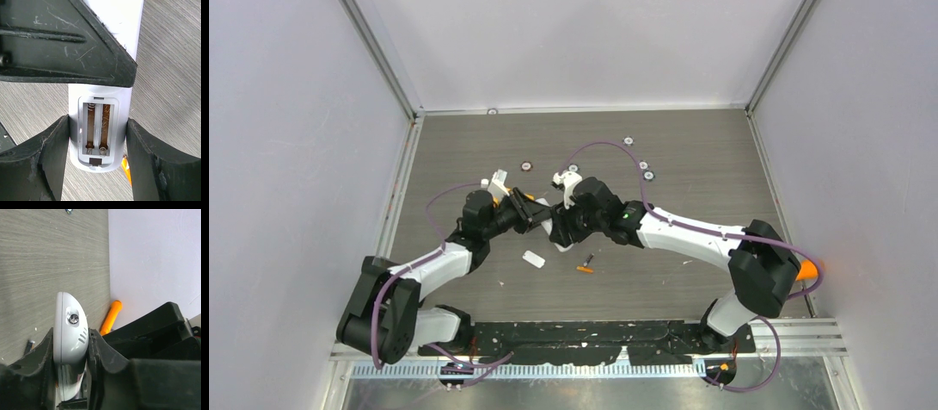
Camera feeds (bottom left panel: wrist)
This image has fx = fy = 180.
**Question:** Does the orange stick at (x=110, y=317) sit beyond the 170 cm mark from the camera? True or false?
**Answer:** false

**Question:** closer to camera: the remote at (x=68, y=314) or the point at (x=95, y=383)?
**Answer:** the point at (x=95, y=383)

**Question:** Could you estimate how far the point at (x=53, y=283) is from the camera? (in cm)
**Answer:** about 35.2 cm

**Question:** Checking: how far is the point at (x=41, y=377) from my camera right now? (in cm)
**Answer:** about 6.3 cm

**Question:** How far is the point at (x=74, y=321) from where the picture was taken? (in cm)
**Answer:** about 10.5 cm

